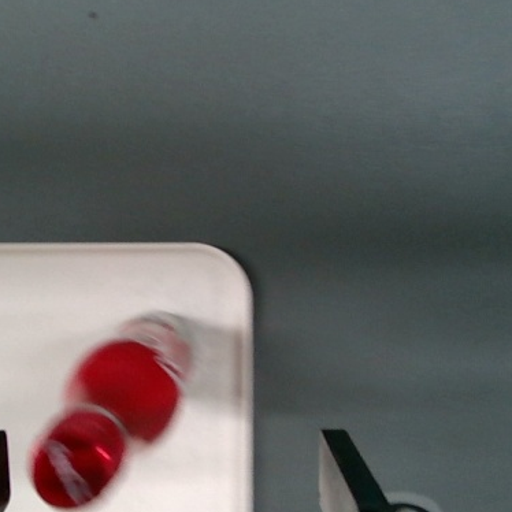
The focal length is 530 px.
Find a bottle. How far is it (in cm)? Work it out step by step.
Pixel: (122, 394)
Endpoints: (74, 371), (146, 443)
Apparent span = sqrt((146 - 74)**2 + (443 - 371)**2) = 102 px
Physical span ~ 4.6 cm
Depth = focal length * physical span / apparent span = 530 * 4.6 / 102 = 23.9 cm
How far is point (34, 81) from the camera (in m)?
0.344
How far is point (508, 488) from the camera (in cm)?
33.3
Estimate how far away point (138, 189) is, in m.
0.342
